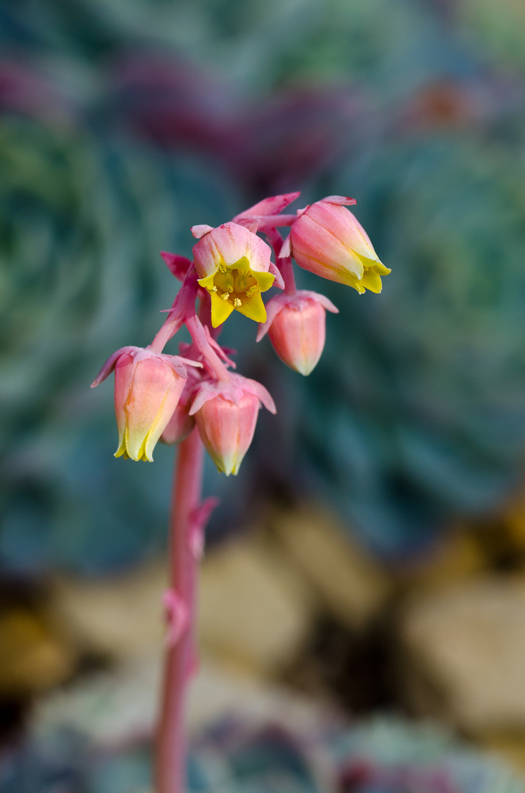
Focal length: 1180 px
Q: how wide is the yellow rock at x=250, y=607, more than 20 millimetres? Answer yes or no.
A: Yes
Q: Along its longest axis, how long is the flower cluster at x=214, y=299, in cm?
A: I make the flower cluster at x=214, y=299 about 4.1 centimetres.
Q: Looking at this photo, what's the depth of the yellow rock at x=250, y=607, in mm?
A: Looks like 360 millimetres.
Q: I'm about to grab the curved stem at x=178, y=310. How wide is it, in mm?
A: Something like 2 millimetres.
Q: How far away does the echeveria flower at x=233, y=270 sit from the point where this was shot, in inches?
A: The depth is 5.3 inches.
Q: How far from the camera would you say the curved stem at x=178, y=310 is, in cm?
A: That's 13.9 centimetres.
